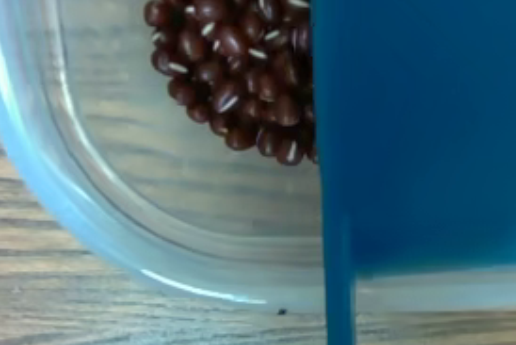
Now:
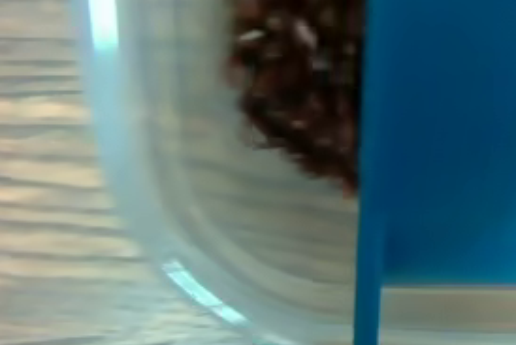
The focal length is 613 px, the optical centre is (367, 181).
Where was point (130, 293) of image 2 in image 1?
[84, 286]
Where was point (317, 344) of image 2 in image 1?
[275, 331]
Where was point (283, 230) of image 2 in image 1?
[230, 215]
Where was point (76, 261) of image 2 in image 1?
[27, 255]
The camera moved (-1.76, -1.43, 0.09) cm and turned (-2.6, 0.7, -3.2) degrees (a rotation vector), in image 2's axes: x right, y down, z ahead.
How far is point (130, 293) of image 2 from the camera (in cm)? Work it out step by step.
Match in image 1: (84, 286)
Lens distortion: small
Corrected for the turn = (84, 286) rotated by (2.6, -0.7, 3.2) degrees = (72, 242)
Parallax in x = 72 - 130 = -58 px
Pixels from centre = 72 - 367 = -295 px
Depth = (focal length · move right - pixels from centre · move ahead) / parallax = (613 · (-1.76) - (-295) · 0.09) / (-58) = (-1078.88 - (-26.55)) / (-58) = -1052.33 / (-58) = 18.1 cm
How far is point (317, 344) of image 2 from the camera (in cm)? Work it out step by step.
Match in image 1: (275, 331)
Lens distortion: small
Corrected for the turn = (275, 331) rotated by (2.6, -0.7, 3.2) degrees = (261, 297)
Parallax in x = 261 - 317 = -56 px
Pixels from centre = 261 - 367 = -106 px
Depth = (focal length · move right - pixels from centre · move ahead) / parallax = (613 · (-1.76) - (-106) · 0.09) / (-56) = (-1078.88 - (-9.54)) / (-56) = -1069.34 / (-56) = 19.1 cm
